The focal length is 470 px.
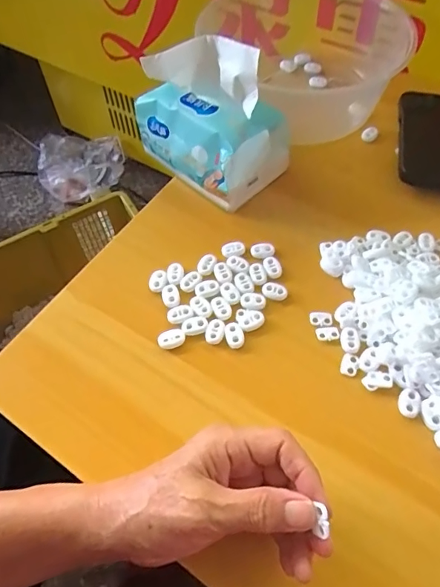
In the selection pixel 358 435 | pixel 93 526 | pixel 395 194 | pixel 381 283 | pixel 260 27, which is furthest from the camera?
pixel 260 27

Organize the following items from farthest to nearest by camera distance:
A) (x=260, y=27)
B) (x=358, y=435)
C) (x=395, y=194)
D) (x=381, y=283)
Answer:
(x=260, y=27) > (x=395, y=194) > (x=381, y=283) > (x=358, y=435)

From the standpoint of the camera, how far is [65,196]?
1178 millimetres

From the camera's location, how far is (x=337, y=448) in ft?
1.18

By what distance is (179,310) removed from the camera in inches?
16.20

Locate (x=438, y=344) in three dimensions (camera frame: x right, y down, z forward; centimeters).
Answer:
(16.6, 3.8, 36.3)

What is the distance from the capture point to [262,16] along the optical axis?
0.61 m

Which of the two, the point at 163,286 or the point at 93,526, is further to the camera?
the point at 163,286

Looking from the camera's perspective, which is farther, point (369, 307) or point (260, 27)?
point (260, 27)

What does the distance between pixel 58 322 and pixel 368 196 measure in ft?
1.11

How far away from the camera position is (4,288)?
0.89 m

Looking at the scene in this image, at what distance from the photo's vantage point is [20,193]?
1215 millimetres

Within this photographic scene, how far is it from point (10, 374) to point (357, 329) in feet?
0.96

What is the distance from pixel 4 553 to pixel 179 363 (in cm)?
17.0

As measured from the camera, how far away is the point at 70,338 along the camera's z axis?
413 millimetres

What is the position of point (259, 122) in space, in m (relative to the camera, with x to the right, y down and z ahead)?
(0.037, -0.162, 0.430)

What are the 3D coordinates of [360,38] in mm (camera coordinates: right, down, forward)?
(183, -329, 579)

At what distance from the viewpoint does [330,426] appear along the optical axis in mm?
365

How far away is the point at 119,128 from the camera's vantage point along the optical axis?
118.9 centimetres

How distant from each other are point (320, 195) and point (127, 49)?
0.58 meters

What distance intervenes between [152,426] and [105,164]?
34.83 inches

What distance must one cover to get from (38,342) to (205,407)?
160 millimetres
